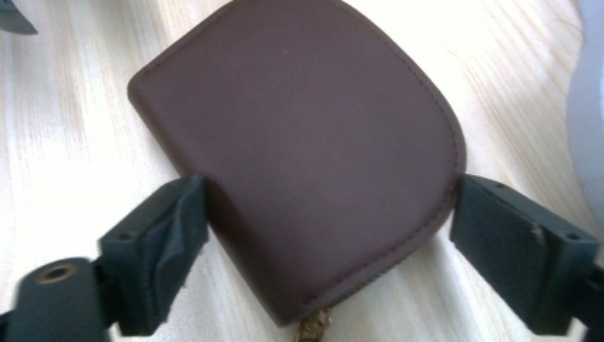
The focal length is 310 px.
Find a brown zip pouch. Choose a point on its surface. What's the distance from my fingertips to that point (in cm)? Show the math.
Where the fingertips would meet: at (325, 188), depth ≈ 11.2 cm
Brown zip pouch: at (285, 103), depth ≈ 10.0 cm
Forward = object depth − fingertip depth = 10.0 − 11.2 = -1.2 cm
Right of the fingertips ≈ -1.4 cm
Down from the fingertips ≈ -2.8 cm
Straight-line distance = √(forward² + right² + down²) = √((-1.2)² + (-1.4)² + (-2.8)²) = 3.4 cm
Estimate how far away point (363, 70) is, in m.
0.104
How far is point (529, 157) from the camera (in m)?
0.124
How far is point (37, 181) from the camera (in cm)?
12.5
